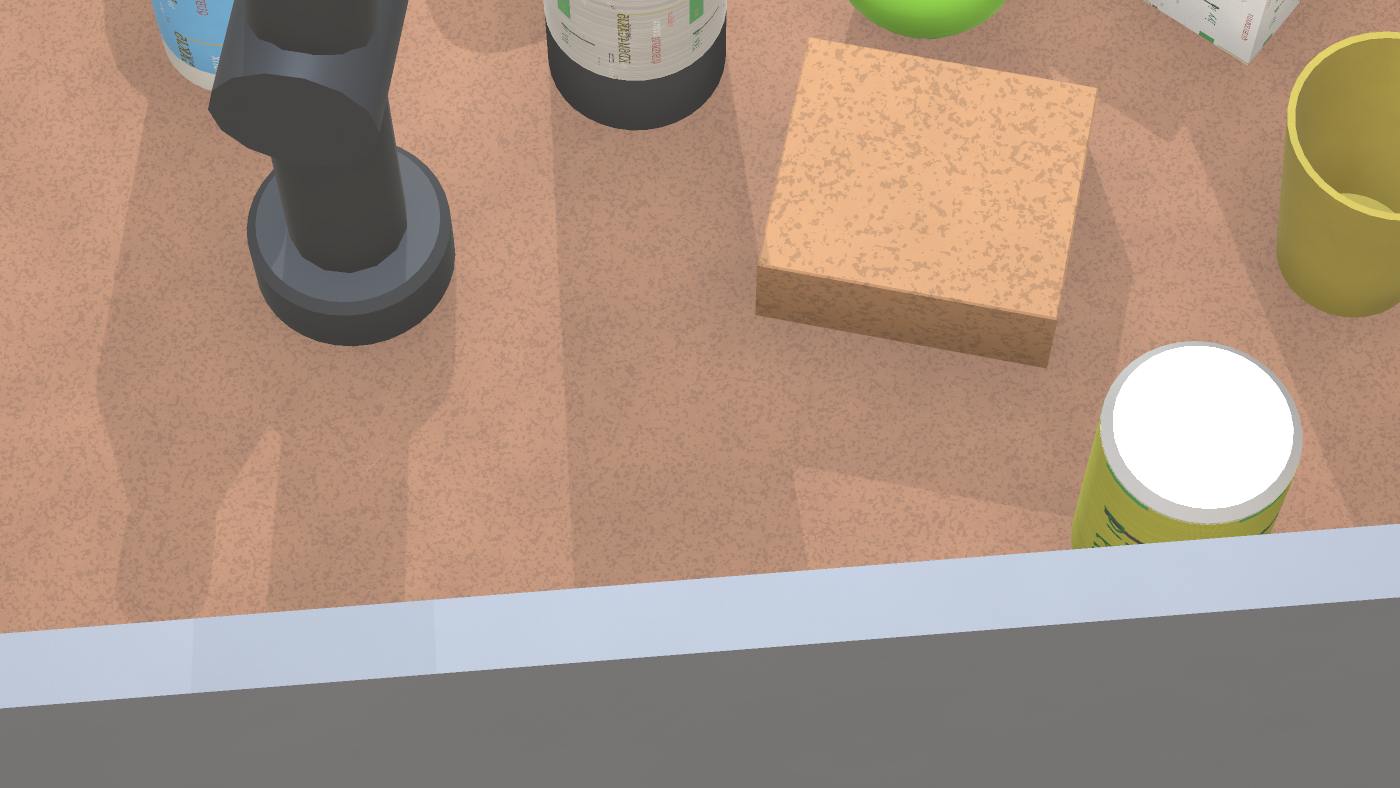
**How far back from the lens is pixel (971, 15)? Tell me briefly.**
The camera is 4.4ft from pixel (971, 15).

**Distance of pixel (509, 752) from the lens? Tell me briefly.**
2.8ft, roughly.

**Looking at this photo, what's the depth of the box @ (926, 202)? Tell me briefly.**
About 4.2ft from the camera.

**Depth to the can @ (1188, 450), please. Tell me briefly.**
The depth is 3.8ft.

**From where this photo was taken, how far away is pixel (569, 26)? Tell me briefly.**
About 4.3ft.

**Say how far pixel (509, 752) is from the box @ (926, 202). Tell me briefly.**
About 1.6ft.

**Pixel (463, 445) and the can @ (1188, 450): distance? Tell me briefly.**
About 1.0ft apart.

**Let me check the distance from pixel (428, 266) to pixel (971, 15). Tell me briefly.**
Looks like 0.8ft.

